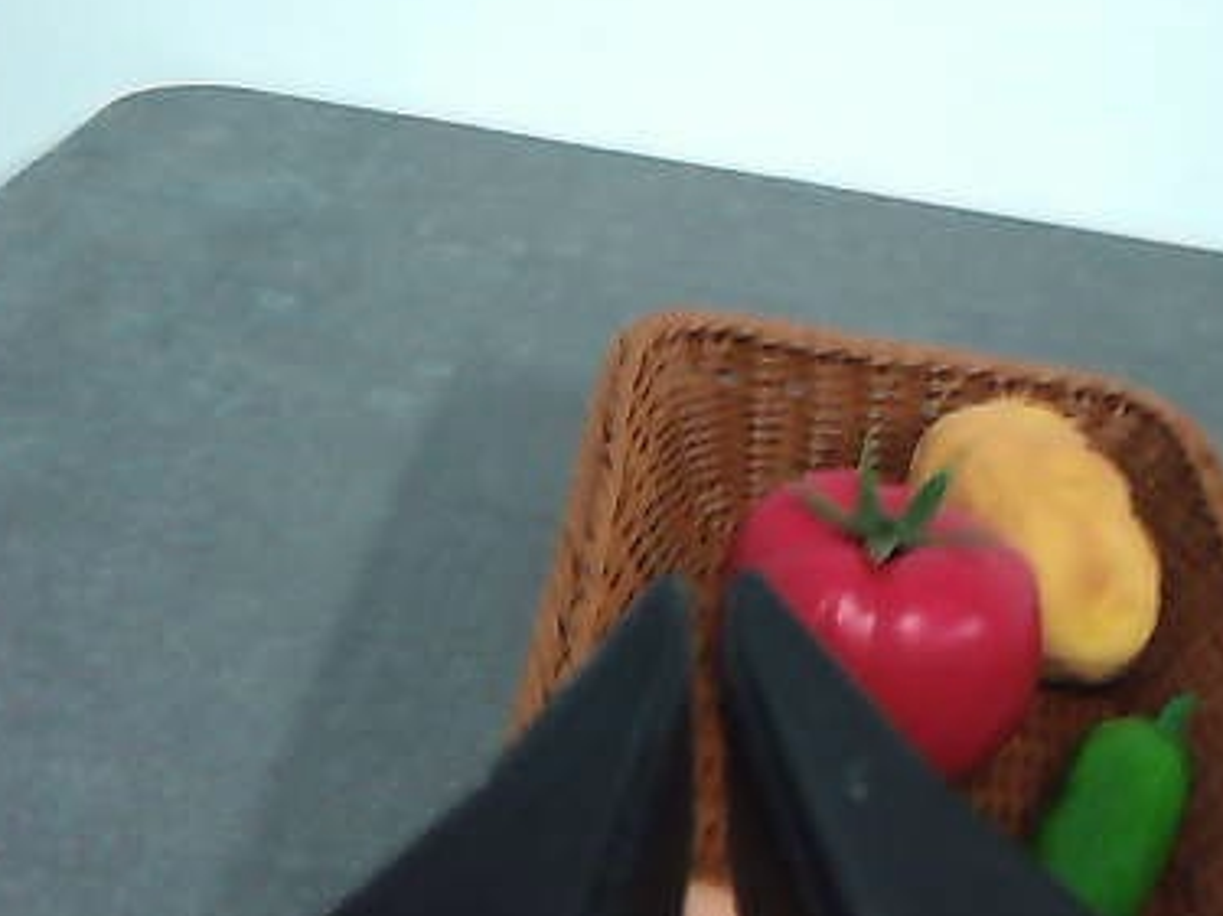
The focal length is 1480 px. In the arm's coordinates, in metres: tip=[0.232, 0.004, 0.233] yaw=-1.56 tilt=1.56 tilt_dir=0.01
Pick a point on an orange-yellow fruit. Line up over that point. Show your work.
Orange-yellow fruit: pixel (1055, 526)
Spot straight below the gripper: below the picture
Offset right in the picture: about 0.117 m
Offset up in the picture: about 0.259 m
Picture right, in the arm's axes = (cos(yaw), sin(yaw)) = (cos(-1.56), sin(-1.56)) = (0.011, -1.000)
Picture up, in the arm's axes = (-sin(yaw), cos(yaw)) = (1.000, 0.011)
Move = offset right * picture right + offset up * picture up = 0.117 * (0.011, -1.000) + 0.259 * (1.000, 0.011) = (0.260, -0.114) m
Target = tip + move = (0.232, 0.004) + (0.260, -0.114) = (0.492, -0.110) m
Length of the move = sqrt(0.260^2 + (-0.114)^2) = 0.284 m
Already lined up (within 0.02 m)? 0.284 >= 0.02, so no
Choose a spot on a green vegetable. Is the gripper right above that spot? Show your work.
Green vegetable: pixel (1120, 810)
Spot straight below the gripper: below the picture
Offset right in the picture: about 0.122 m
Offset up in the picture: about 0.180 m
Picture right, in the arm's axes = (cos(yaw), sin(yaw)) = (cos(-1.56), sin(-1.56)) = (0.011, -1.000)
Picture up, in the arm's axes = (-sin(yaw), cos(yaw)) = (1.000, 0.011)
Move = offset right * picture right + offset up * picture up = 0.122 * (0.011, -1.000) + 0.180 * (1.000, 0.011) = (0.181, -0.120) m
Target = tip + move = (0.232, 0.004) + (0.181, -0.120) = (0.413, -0.116) m
Length of the move = sqrt(0.181^2 + (-0.120)^2) = 0.217 m
Lined up (within 0.02 m)? 0.217 >= 0.02, so no
